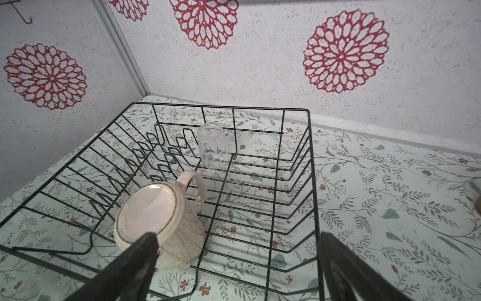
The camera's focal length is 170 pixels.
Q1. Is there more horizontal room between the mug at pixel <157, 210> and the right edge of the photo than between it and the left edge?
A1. yes

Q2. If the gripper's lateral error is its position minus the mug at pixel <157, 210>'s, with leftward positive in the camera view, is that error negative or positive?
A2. negative

